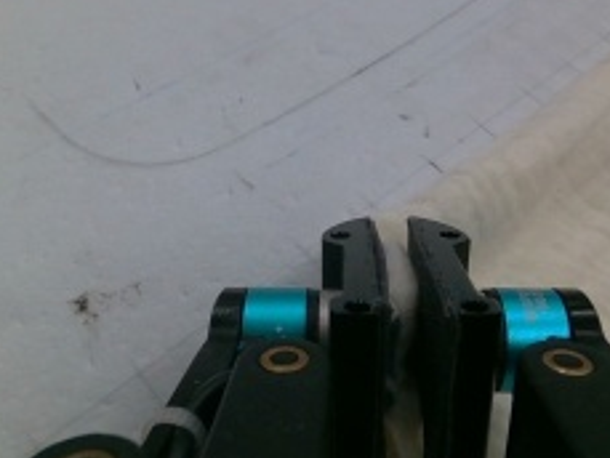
- depth from camera for the spot at (297, 225)
(Unit: mm)
= 122
- depth from camera for the spot at (209, 185)
(Unit: mm)
= 126
- depth from camera for the spot at (262, 248)
(Unit: mm)
= 118
